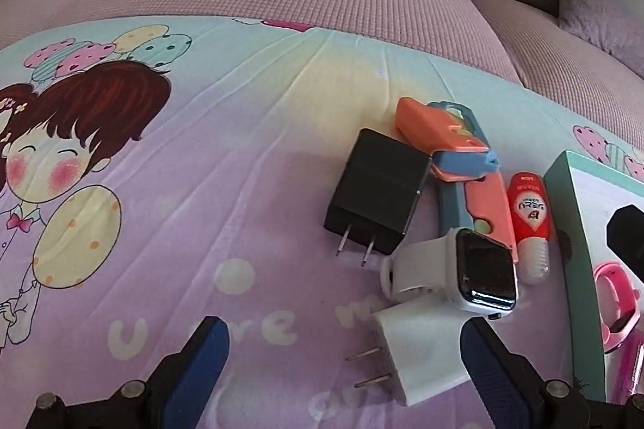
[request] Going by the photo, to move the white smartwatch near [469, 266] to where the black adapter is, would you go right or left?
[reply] left
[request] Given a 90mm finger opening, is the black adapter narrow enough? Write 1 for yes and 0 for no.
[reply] 1
